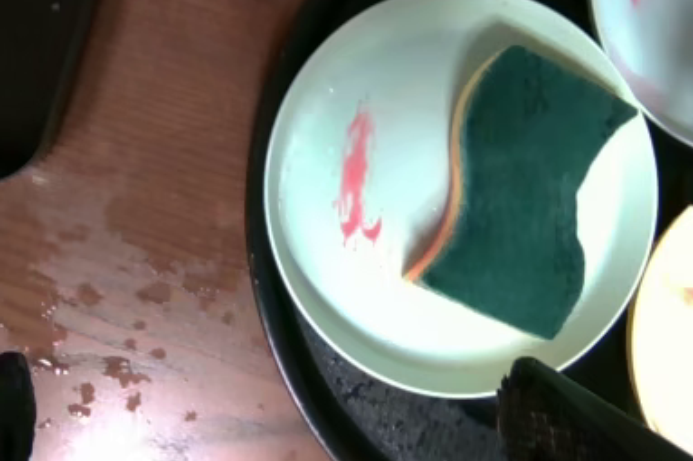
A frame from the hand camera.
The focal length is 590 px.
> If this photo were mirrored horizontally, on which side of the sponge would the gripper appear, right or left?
right
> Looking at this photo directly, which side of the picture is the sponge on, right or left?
right
